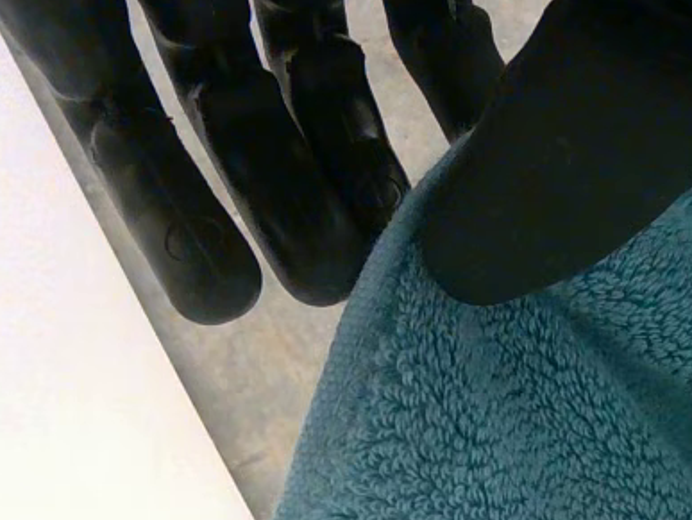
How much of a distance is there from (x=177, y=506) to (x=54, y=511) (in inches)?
5.07

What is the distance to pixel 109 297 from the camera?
24.58 inches

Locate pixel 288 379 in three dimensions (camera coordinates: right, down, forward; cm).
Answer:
(-5.2, 11.2, 65.5)

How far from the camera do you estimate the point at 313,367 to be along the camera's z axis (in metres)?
0.65

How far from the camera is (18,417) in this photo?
1.467 ft

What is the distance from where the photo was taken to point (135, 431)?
54.8cm

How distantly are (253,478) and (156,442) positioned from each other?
0.13 meters

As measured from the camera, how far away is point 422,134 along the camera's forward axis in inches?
24.94

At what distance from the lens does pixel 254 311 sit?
658mm

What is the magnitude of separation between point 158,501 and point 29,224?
0.791 feet

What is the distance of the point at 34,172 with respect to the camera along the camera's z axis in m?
0.62

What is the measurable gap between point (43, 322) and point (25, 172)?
0.503ft

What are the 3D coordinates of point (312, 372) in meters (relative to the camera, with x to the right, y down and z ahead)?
(-0.031, 0.105, 0.652)

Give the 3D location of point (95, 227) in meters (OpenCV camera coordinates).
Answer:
(-0.226, -0.028, 0.661)

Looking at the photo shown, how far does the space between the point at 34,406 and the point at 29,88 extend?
13.92 inches

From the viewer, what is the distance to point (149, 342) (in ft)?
2.11

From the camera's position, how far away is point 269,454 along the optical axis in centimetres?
66.0
